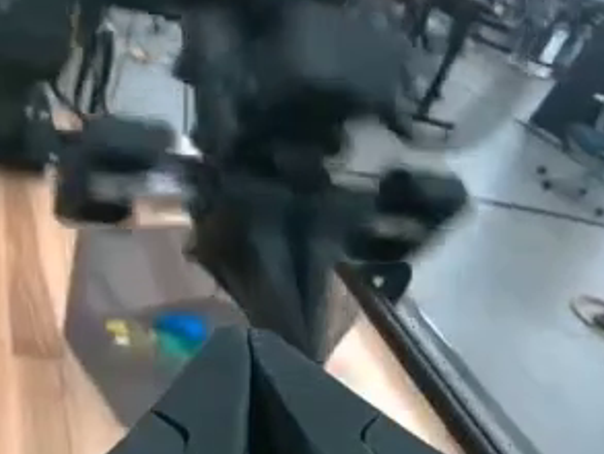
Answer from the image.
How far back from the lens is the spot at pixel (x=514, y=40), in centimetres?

600.6

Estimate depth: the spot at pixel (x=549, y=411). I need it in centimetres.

257.7

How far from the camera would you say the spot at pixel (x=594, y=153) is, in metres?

5.549

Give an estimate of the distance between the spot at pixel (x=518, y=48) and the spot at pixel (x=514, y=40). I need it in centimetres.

8.0

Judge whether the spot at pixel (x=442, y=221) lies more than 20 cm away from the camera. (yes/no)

yes

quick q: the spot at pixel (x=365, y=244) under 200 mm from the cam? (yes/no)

no

